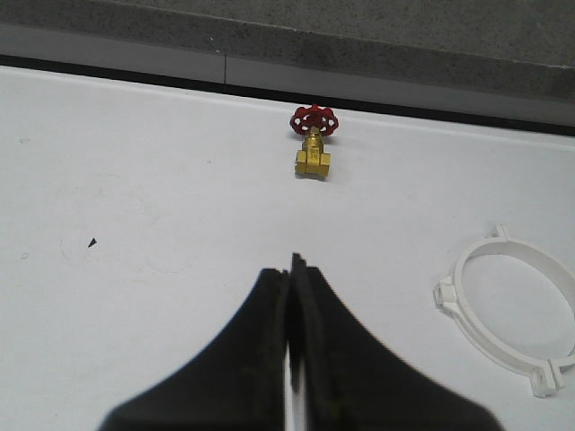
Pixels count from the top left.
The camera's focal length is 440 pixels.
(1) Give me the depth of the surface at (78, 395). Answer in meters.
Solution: 0.301 m
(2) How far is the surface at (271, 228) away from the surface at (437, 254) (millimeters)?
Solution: 158 mm
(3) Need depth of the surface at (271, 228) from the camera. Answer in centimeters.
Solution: 41.3 cm
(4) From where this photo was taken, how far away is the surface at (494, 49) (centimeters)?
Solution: 48.5 cm
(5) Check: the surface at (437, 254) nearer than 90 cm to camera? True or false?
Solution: true
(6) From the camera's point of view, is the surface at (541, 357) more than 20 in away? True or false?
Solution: false
